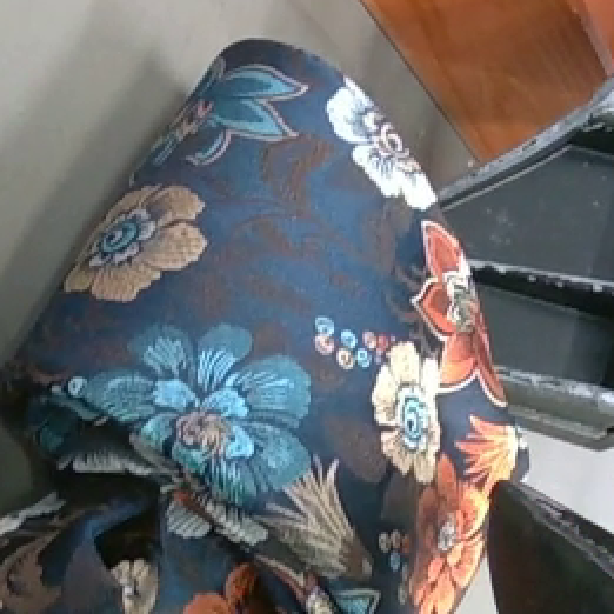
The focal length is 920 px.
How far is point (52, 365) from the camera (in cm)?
13.3
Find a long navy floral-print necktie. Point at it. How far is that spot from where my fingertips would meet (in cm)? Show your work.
Where the fingertips would meet: pixel (215, 508), depth ~ 14.9 cm
Long navy floral-print necktie: pixel (252, 386), depth ~ 13.1 cm
Ahead = object depth - fingertip depth = 13.1 - 14.9 = -1.8 cm
Right of the fingertips ~ 0.5 cm
Down from the fingertips ~ -2.0 cm
Distance = sqrt(ahead**2 + right**2 + down**2) = sqrt((-1.8)**2 + 0.5**2 + (-2.0)**2) = 2.7 cm
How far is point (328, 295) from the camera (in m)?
0.139
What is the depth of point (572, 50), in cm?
22.8
